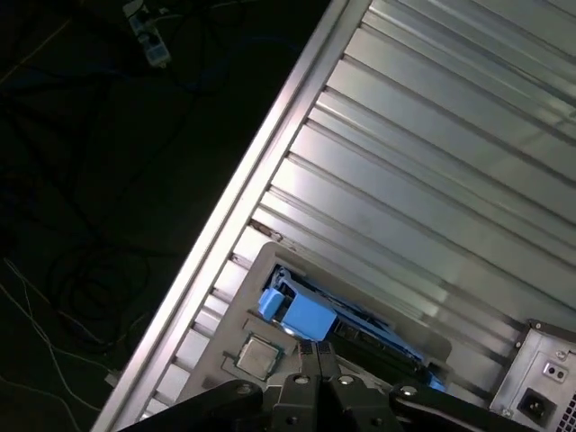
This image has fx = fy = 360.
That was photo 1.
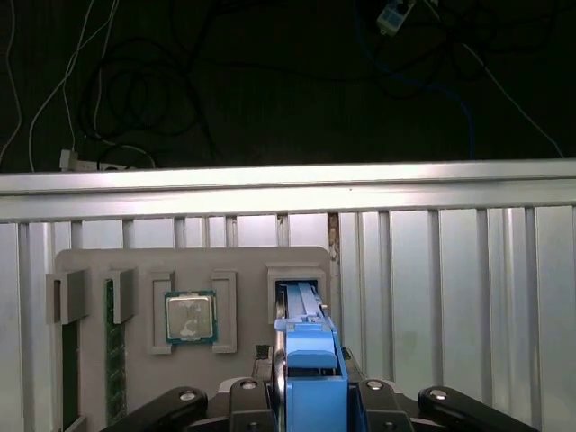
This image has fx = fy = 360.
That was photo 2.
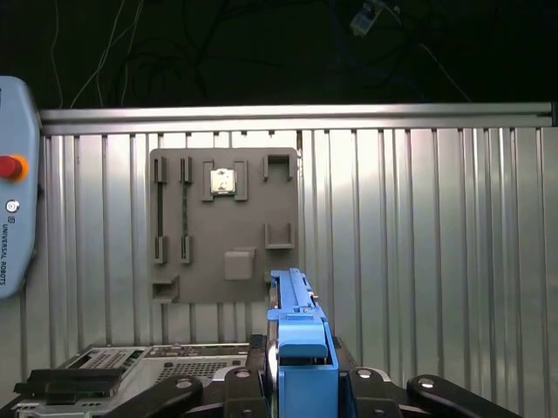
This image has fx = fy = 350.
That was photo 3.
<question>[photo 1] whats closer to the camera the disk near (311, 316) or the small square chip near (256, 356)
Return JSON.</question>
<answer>{"answer": "disk"}</answer>
